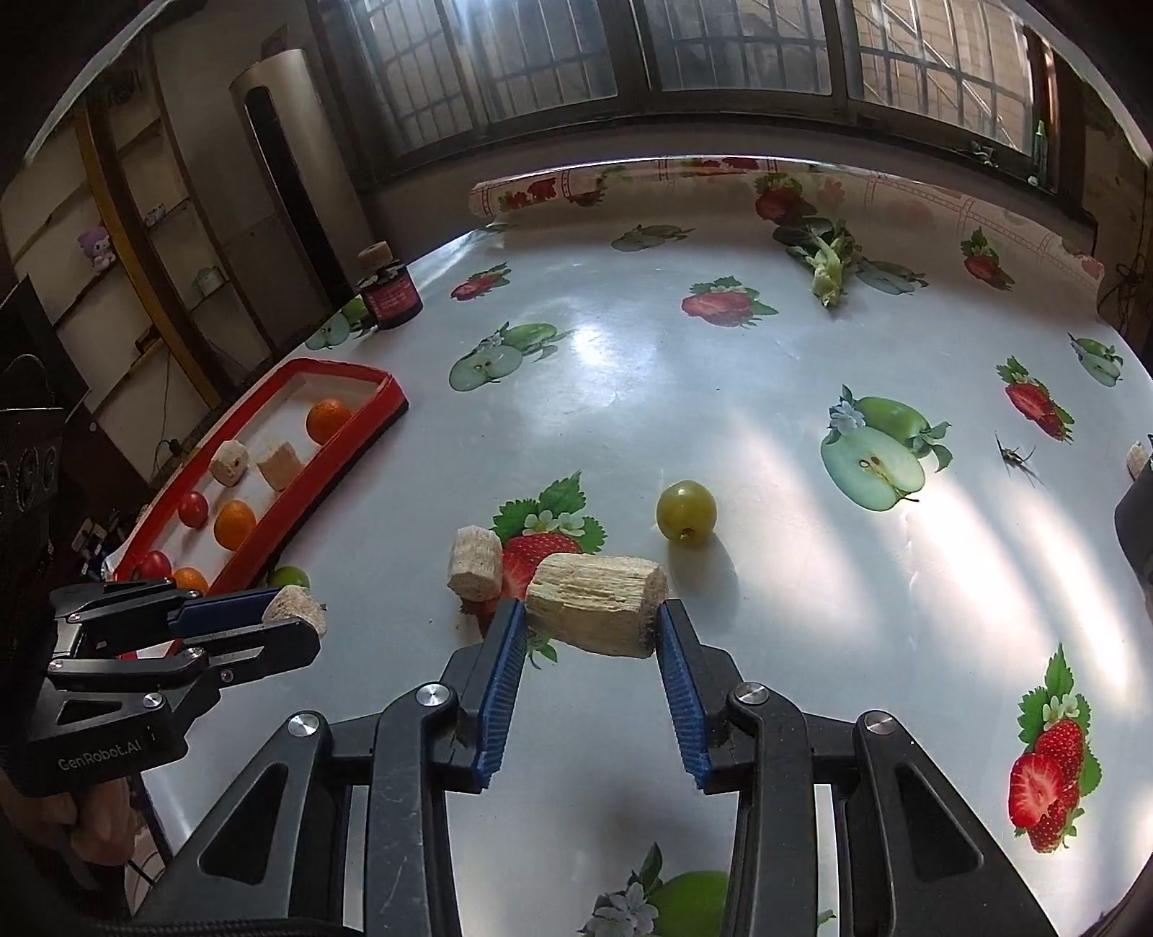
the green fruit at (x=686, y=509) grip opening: 2.5 cm.
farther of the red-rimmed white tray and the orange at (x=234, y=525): The red-rimmed white tray.
